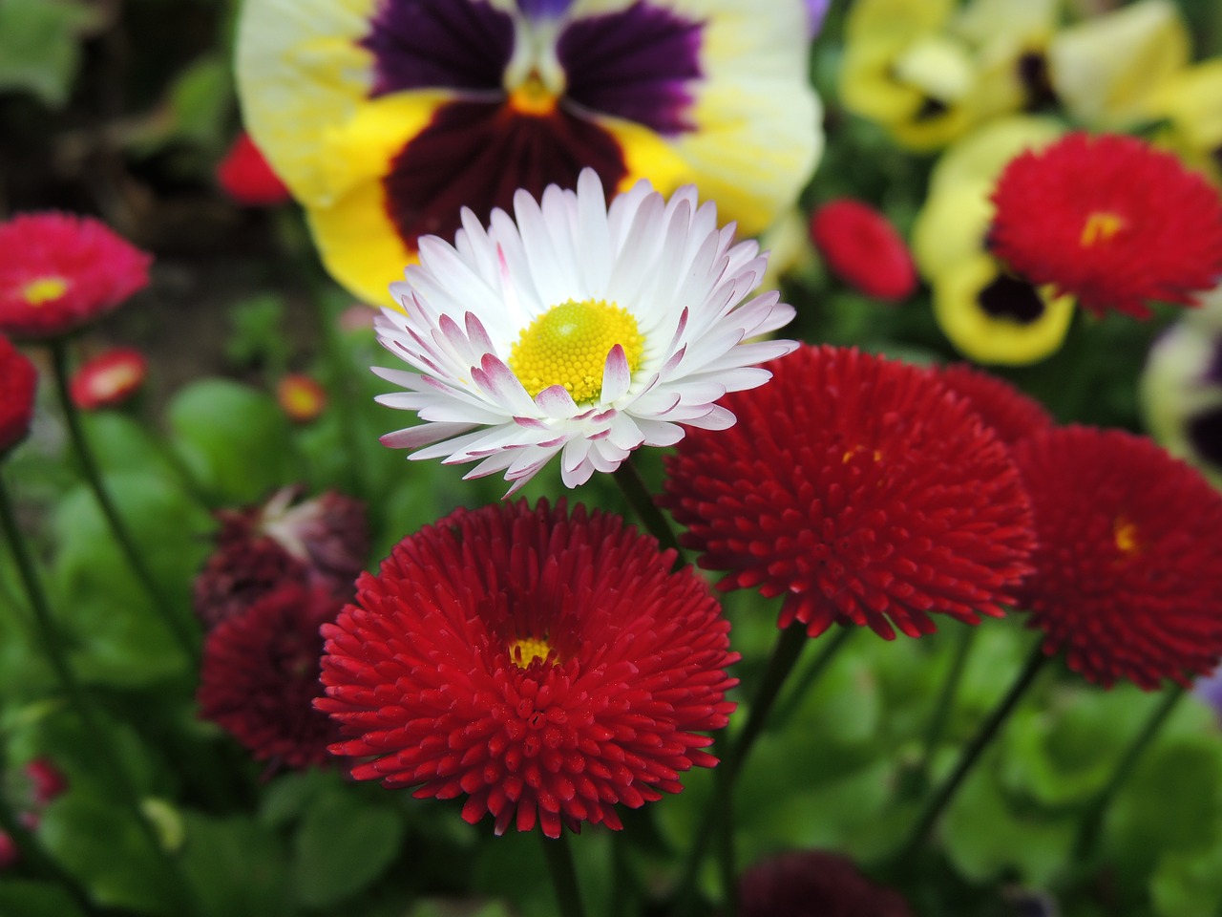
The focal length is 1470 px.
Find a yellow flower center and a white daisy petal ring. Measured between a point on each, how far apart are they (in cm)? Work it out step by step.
Yellow flower center: pixel (575, 348), depth ≈ 14.9 cm
White daisy petal ring: pixel (576, 331), depth ≈ 15.0 cm
Gap in the image plane ≈ 0.2 cm
Depth gap = 15.0 - 14.9 = 0.1 cm
Straight-line distance = sqrt(gap in the image plane^2 + depth gap^2) = sqrt(0.2^2 + 0.1^2) = 0.2 cm
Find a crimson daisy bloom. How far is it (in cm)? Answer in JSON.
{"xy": [529, 667], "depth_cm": 14.1}
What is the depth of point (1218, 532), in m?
0.177
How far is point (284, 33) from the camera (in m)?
0.193
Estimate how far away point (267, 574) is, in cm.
21.9
